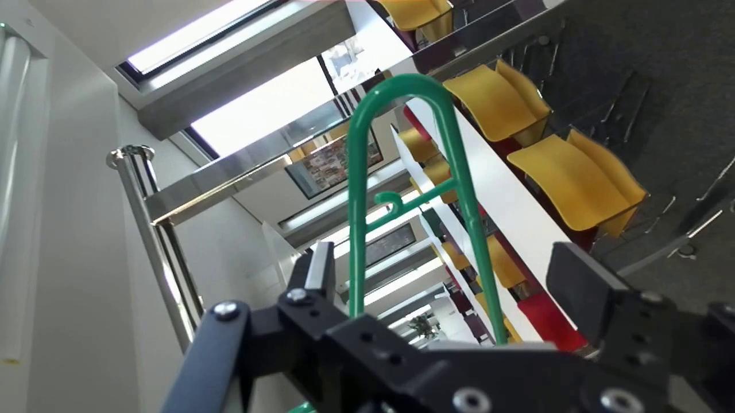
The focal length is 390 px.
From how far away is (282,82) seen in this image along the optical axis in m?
4.423

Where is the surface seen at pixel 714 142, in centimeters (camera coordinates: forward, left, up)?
(168.7, -151.1, 27.2)

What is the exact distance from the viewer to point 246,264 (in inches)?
168.35

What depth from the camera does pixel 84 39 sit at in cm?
312.1

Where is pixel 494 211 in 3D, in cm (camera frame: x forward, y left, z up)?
(247.6, -83.5, -3.8)

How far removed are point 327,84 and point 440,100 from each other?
15.631 feet

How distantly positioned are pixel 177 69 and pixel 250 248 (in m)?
2.072

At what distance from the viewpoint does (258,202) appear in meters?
5.361

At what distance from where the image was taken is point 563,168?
1.667 m

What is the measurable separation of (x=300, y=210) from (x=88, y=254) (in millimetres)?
4288

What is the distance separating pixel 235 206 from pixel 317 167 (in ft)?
3.915

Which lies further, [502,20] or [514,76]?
[514,76]

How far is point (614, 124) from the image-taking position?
2202 millimetres

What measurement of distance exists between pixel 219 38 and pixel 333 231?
3.164 metres

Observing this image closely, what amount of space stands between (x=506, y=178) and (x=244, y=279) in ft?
9.590

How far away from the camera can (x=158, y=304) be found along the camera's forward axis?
2.079 meters

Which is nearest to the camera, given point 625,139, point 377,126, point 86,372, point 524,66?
point 86,372

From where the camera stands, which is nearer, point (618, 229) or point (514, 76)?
point (618, 229)

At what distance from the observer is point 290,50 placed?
12.640 ft

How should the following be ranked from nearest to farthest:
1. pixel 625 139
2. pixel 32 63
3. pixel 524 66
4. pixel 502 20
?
pixel 502 20 → pixel 32 63 → pixel 625 139 → pixel 524 66

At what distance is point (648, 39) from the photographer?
174.1cm

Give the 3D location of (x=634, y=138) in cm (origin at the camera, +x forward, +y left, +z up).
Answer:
(211.4, -146.5, 36.3)

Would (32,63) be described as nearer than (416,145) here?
Yes
